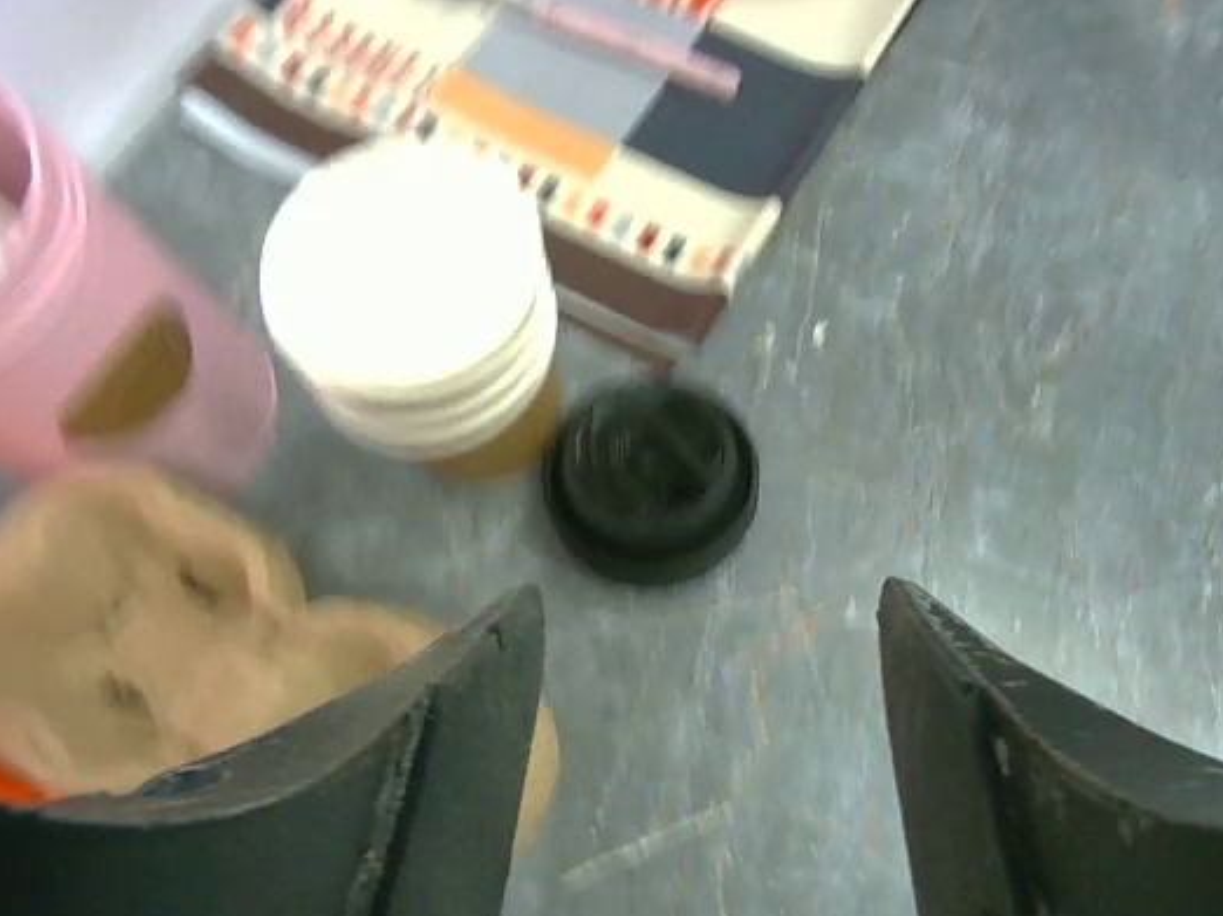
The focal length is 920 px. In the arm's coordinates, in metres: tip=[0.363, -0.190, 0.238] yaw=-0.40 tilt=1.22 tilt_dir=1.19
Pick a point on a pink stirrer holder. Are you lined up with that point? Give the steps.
Pink stirrer holder: pixel (50, 319)
Spot straight below the gripper: (738, 727)
Gap right in the picture ~ -0.207 m
Gap up in the picture ~ 0.109 m
Picture right, in the arm's axes = (cos(yaw), sin(yaw)) = (cos(-0.40), sin(-0.40)) = (0.921, -0.389)
Picture up, in the arm's axes = (-sin(yaw), cos(yaw)) = (0.389, 0.921)
Move = gap right * picture right + gap up * picture up = -0.207 * (0.921, -0.389) + 0.109 * (0.389, 0.921) = (-0.148, 0.181) m
Goal = tip + move = (0.363, -0.190) + (-0.148, 0.181) = (0.215, -0.009) m
Distance to move = sqrt((-0.148)**2 + 0.181**2) = 0.234 m
Lined up (within 0.02 m)? 0.234 >= 0.02, so no
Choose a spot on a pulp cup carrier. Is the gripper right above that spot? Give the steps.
Pulp cup carrier: pixel (120, 600)
Spot straight below the gripper: (738, 727)
Gap right in the picture ~ -0.237 m
Gap up in the picture ~ 0.044 m
Picture right, in the arm's axes = (cos(yaw), sin(yaw)) = (cos(-0.40), sin(-0.40)) = (0.921, -0.389)
Picture up, in the arm's axes = (-sin(yaw), cos(yaw)) = (0.389, 0.921)
Move = gap right * picture right + gap up * picture up = -0.237 * (0.921, -0.389) + 0.044 * (0.389, 0.921) = (-0.201, 0.133) m
Goal = tip + move = (0.363, -0.190) + (-0.201, 0.133) = (0.162, -0.057) m
Distance to move = sqrt((-0.201)**2 + 0.133**2) = 0.241 m
Lined up (within 0.02 m)? 0.241 >= 0.02, so no
